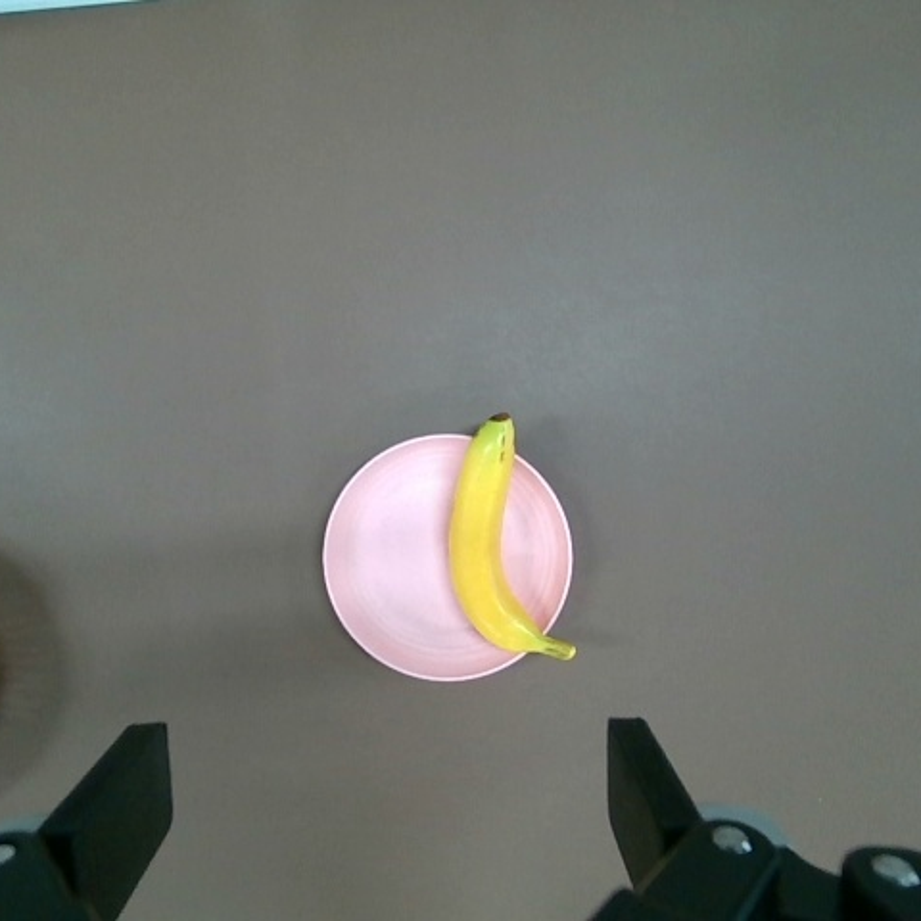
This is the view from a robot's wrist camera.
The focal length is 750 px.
The left-right offset of the yellow banana located at [484, 547] with respect to the end effector is 5.0 cm to the right.
For the fingertips to be even with the pale pink plate located at [386, 566], the arm must advance 43.7 cm.
Relative to the camera, the yellow banana located at [484, 547] sits at a depth of 58.1 cm.
Relative to my fingers, the pale pink plate located at [386, 566] is on my left.
